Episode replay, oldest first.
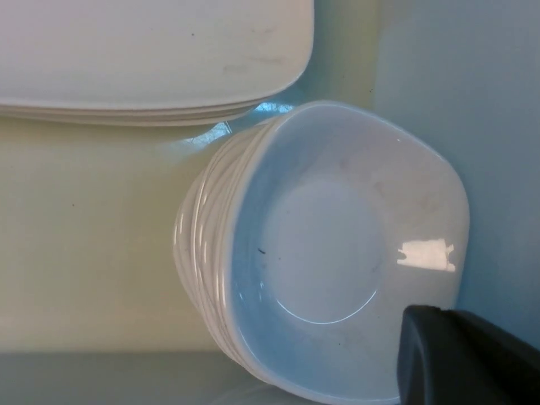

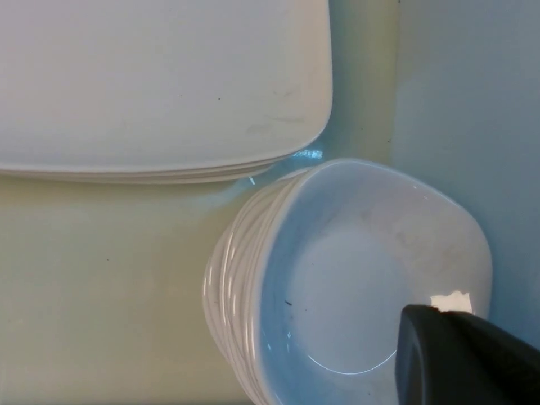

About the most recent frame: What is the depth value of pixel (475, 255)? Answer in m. 0.269
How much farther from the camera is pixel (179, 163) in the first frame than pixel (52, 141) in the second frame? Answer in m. 0.045
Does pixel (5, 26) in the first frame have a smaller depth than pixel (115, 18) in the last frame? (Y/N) Y.
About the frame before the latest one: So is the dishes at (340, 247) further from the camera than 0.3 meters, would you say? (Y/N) N.
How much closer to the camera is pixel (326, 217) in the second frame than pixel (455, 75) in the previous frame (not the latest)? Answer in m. 0.048
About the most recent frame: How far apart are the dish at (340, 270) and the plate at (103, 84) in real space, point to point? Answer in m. 0.148
